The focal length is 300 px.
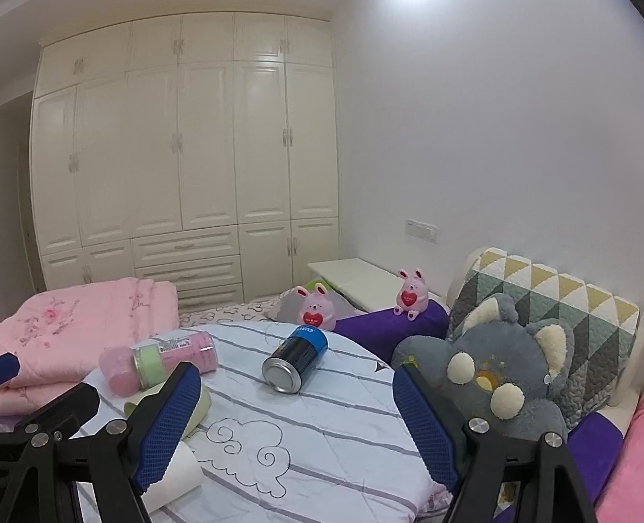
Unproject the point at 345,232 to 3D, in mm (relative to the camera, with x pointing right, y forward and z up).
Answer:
(184, 2255, 220)

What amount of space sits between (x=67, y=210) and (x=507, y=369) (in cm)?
251.5

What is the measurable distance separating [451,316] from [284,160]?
162.5cm

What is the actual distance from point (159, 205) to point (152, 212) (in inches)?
2.80

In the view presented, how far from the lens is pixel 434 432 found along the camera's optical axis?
0.074 meters

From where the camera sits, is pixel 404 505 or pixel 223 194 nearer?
pixel 404 505

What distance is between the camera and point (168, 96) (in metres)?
1.630

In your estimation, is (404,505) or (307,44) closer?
(404,505)

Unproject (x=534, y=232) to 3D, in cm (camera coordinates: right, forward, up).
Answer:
(77.6, 86.9, 12.6)

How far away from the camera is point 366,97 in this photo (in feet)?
5.709

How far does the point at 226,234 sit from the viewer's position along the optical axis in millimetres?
2031

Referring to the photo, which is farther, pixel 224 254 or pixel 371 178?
pixel 224 254

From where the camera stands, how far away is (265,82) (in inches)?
73.99

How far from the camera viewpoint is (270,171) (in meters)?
2.060

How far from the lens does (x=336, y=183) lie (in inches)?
89.80

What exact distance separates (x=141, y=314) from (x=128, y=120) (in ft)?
4.656

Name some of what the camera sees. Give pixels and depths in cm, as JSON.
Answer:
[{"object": "cloud drawing", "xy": [248, 450], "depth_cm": 28.8}]

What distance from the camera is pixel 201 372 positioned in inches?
16.71
